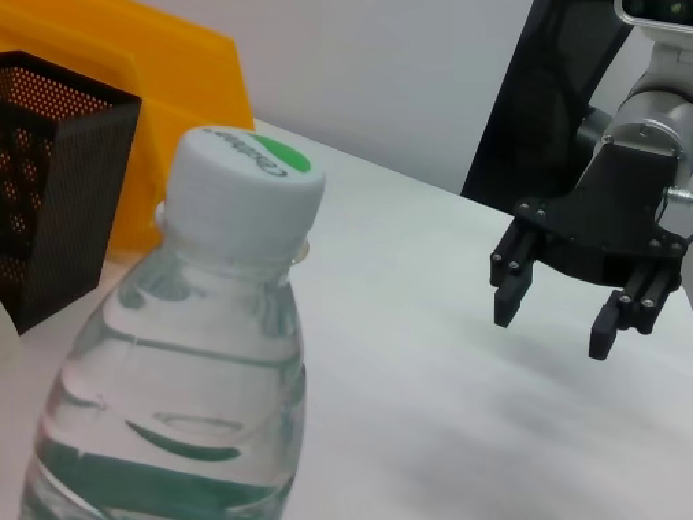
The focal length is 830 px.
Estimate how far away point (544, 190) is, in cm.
205.1
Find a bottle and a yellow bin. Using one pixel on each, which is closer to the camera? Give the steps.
Bottle: at (173, 413), depth ≈ 17.1 cm
Yellow bin: at (204, 69), depth ≈ 57.2 cm
Compare the depths: 17.1 < 57.2
Closer to the camera: bottle
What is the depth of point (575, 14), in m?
2.030
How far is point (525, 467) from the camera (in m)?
0.427
